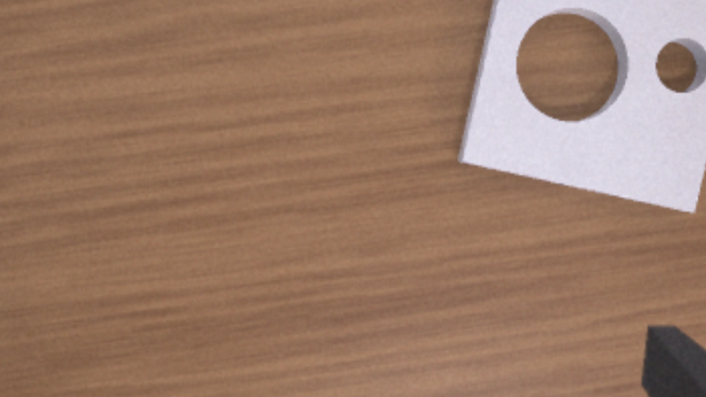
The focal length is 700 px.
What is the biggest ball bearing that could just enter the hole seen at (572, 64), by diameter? Roughly 46 mm
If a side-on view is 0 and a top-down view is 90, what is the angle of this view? Roughly 87 degrees
